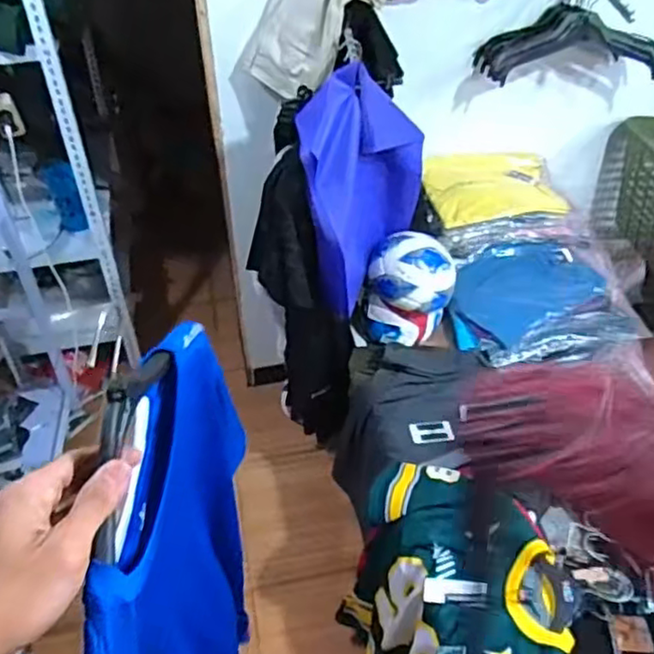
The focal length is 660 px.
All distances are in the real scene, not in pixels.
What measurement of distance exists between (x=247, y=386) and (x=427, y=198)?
0.864 metres

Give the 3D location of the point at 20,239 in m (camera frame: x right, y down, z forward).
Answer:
(-0.849, -0.241, 1.840)

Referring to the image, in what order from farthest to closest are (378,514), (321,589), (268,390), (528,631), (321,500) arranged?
1. (268,390)
2. (321,500)
3. (321,589)
4. (378,514)
5. (528,631)

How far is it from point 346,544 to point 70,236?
122.1 centimetres

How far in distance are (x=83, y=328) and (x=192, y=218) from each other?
0.924 meters

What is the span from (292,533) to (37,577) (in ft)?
4.896

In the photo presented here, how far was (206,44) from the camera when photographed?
4.969 ft

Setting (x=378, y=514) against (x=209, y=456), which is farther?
(x=378, y=514)

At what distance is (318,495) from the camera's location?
1.875 meters

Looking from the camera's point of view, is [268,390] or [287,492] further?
[268,390]

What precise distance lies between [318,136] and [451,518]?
76.7 cm

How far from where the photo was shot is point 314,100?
1288 mm

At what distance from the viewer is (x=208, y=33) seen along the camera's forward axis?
1498 mm

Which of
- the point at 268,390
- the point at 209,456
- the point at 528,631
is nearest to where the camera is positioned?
the point at 209,456

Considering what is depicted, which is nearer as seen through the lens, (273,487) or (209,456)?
(209,456)

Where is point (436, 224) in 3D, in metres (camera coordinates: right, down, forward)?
(0.274, -0.257, 1.667)

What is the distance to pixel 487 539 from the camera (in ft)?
3.862

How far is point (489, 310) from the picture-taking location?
1704mm

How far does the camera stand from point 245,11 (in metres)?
1.479

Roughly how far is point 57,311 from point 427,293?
117.3 cm

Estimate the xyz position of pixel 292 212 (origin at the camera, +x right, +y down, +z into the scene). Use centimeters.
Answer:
(-7.0, -23.2, 134.4)

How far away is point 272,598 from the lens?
5.391 ft

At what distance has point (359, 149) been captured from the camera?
132.8cm
